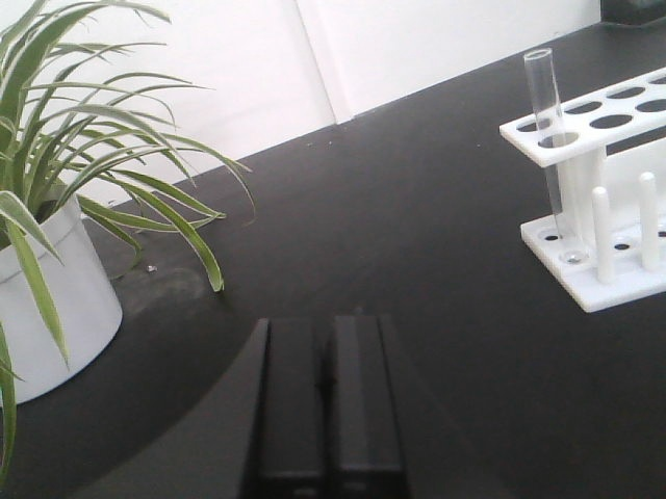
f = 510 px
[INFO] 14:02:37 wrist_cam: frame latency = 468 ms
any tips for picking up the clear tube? Grip it gently near the top and lift it straight up, since it may be fragile and needs to clear the rack.
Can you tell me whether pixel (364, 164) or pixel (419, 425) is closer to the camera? pixel (419, 425)
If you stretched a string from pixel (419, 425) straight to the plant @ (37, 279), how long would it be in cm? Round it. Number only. 30
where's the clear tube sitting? It's standing in a corner hole of the white rack.
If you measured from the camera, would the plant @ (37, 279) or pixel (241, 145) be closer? plant @ (37, 279)
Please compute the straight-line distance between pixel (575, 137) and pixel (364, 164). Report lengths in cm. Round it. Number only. 33
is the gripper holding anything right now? No, it doesn't appear to be holding or touching anything.
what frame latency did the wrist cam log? The wrist cam logged a frame latency of 468 ms.
